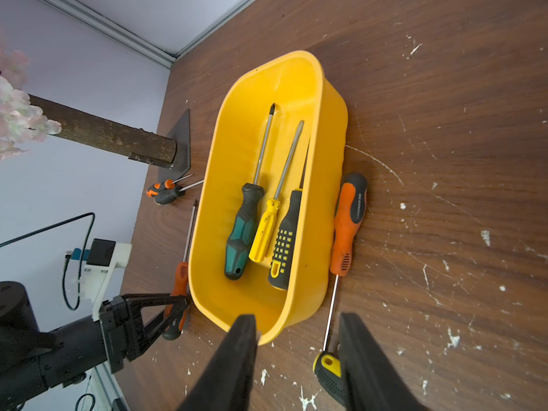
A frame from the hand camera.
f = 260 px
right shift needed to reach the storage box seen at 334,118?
Yes.
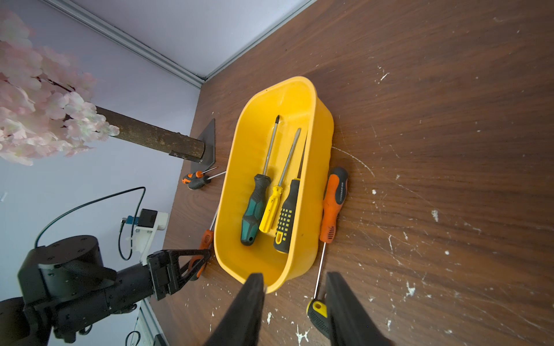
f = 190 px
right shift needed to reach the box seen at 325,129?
Yes.
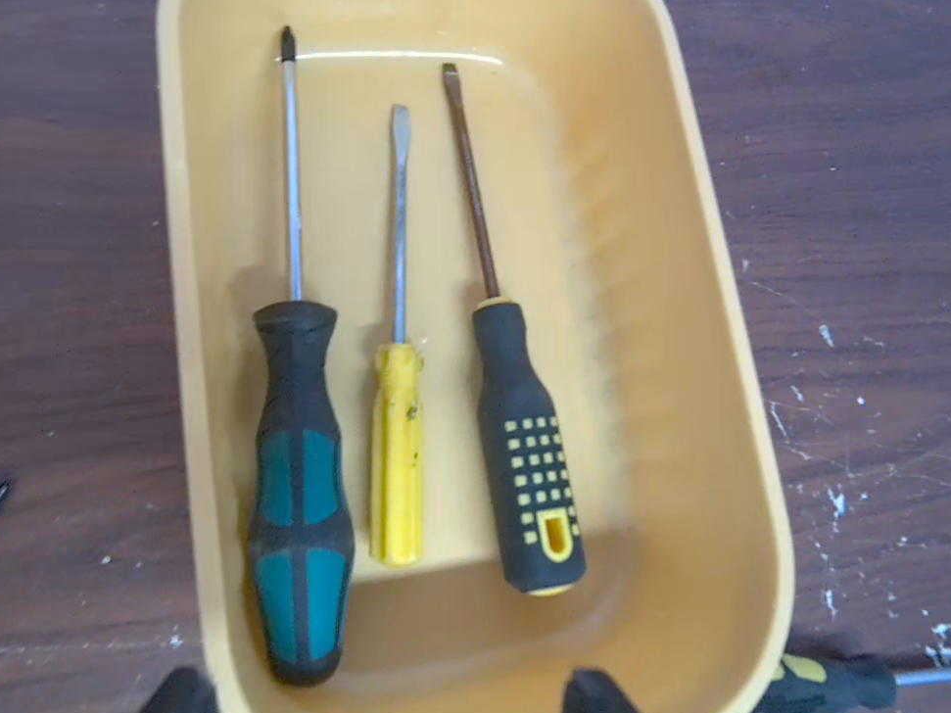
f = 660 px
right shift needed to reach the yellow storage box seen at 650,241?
Yes.
